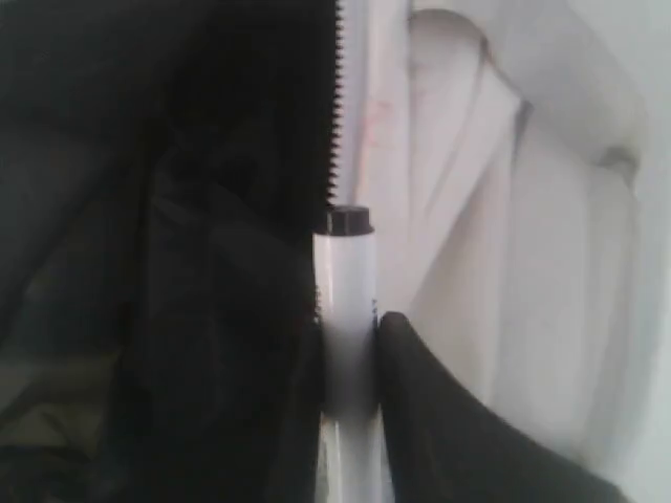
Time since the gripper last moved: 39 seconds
Quick one: the marker at x=348, y=279 nearer the lens than the point at x=108, y=393?
yes
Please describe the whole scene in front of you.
My dark gripper fingers are around a white, cylindrical object with a dark end, which looks like a marker. Behind it, the left side is filled with black, fabric-like material, and the right side with white, folded material. A pale strip with a toothed edge, like a zipper, runs between them near the top.
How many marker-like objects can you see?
Just one.
Between the point at x=213, y=170 and the point at x=285, y=464, which is nearer the lens?
the point at x=285, y=464
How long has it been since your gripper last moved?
It has been 39 seconds since my gripper last moved.
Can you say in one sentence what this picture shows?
A white marker-like object with a dark end is held between dark gripper fingers, with black material on the left and crumpled white material on the right.
